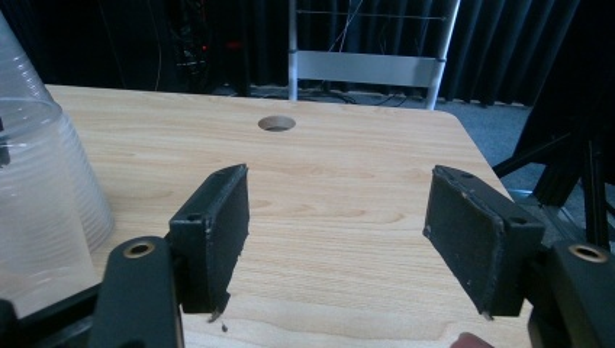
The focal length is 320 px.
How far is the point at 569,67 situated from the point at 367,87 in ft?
4.082

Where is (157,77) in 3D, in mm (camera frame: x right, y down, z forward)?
(-707, -454, 1486)

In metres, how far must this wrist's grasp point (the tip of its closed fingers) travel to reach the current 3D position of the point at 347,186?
0.197

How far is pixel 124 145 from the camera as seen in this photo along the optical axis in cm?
36.3

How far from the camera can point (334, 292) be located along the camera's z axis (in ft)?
0.683

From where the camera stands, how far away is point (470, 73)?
201.2cm

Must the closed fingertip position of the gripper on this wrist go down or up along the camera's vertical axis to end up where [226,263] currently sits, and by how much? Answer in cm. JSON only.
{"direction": "down", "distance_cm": 1.7}

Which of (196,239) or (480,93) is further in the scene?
(480,93)

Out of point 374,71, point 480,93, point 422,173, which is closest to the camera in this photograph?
point 422,173

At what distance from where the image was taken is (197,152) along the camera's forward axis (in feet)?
1.159

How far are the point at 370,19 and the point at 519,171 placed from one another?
119.0 cm

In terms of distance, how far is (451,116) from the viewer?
452 millimetres

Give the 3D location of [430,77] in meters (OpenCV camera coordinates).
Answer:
(0.628, -0.489, 1.601)

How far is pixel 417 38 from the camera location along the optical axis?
1918 millimetres

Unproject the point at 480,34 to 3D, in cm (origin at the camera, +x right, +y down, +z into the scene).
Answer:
(104.9, -84.1, 188.6)

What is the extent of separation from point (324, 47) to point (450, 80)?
85.3 centimetres

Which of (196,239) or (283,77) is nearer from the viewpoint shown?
(196,239)

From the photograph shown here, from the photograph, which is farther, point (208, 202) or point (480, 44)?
point (480, 44)

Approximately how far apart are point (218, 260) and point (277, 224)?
0.185m

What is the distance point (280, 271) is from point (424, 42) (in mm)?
2048

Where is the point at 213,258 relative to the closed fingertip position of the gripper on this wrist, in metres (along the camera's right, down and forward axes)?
(-0.031, 0.014, -0.038)

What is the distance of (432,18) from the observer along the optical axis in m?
1.793

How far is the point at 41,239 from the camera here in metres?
0.200

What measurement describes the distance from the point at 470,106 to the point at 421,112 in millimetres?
1873

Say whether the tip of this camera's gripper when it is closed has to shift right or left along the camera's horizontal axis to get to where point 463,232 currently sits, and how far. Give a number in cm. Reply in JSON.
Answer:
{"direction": "right", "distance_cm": 3.1}

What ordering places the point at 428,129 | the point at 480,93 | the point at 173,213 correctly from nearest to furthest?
the point at 173,213 < the point at 428,129 < the point at 480,93

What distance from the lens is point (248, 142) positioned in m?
0.375
